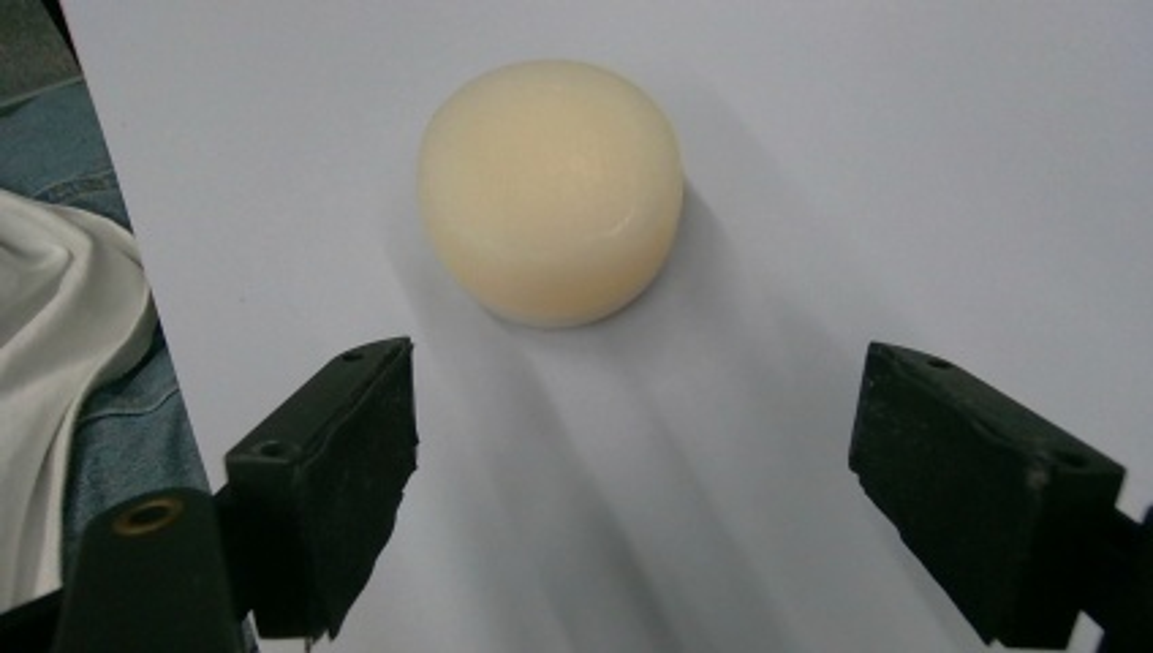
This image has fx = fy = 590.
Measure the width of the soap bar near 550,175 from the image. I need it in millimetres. 61 millimetres
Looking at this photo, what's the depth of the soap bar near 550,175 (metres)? 0.131 metres
